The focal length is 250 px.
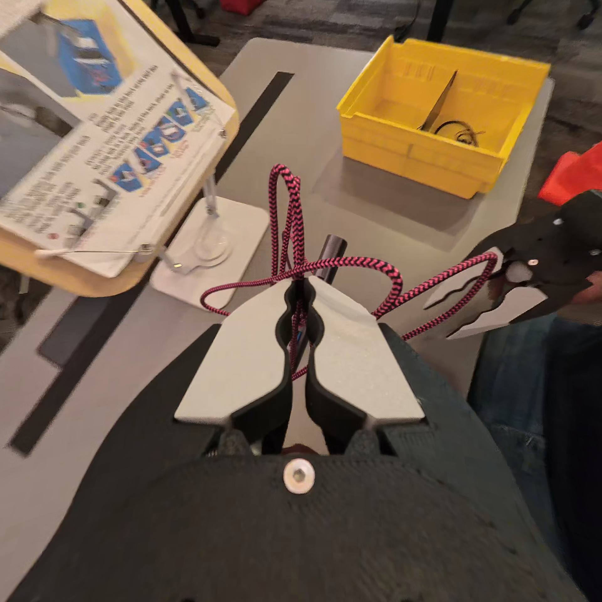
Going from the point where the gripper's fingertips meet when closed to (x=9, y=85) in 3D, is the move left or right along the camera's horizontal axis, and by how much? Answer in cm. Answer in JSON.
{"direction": "left", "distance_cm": 28.0}

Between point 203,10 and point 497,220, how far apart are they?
300.4 centimetres

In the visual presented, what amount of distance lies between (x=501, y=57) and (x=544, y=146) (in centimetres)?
132.2

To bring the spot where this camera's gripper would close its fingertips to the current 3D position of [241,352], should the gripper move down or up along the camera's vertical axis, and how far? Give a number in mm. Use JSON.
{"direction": "down", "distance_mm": 27}

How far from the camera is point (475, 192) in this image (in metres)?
0.444

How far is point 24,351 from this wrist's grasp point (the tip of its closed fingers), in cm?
61.5

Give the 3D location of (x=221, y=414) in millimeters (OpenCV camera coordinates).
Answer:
(-20, 29, 64)

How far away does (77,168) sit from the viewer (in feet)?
0.885

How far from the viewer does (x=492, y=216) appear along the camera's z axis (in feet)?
1.480

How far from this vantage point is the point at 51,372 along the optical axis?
44.8 centimetres

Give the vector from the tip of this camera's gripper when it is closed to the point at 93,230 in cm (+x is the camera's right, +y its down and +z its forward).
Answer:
(-22.7, -6.6, 13.4)

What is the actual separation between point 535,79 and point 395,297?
60.9 cm

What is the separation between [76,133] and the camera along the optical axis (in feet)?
0.884

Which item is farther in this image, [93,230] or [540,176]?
[540,176]

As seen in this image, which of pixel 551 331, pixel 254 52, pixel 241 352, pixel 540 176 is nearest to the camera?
pixel 241 352

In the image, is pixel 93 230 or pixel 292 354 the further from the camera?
pixel 93 230

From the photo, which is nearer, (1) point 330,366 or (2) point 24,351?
(1) point 330,366

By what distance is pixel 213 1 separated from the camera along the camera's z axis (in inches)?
84.10

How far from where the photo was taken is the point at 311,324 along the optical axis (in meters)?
0.102

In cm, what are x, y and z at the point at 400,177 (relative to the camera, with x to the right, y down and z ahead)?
(19.8, -24.4, 50.2)

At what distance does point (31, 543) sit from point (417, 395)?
60.5 cm

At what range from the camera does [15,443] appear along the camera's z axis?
413 millimetres

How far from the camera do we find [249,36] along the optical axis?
1.914 meters

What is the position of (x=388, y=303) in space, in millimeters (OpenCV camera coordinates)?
(40, 1, 114)

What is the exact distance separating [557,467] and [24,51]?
741 millimetres

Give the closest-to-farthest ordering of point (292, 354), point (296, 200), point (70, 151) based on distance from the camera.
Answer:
point (296, 200) → point (292, 354) → point (70, 151)

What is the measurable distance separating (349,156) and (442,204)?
209 mm
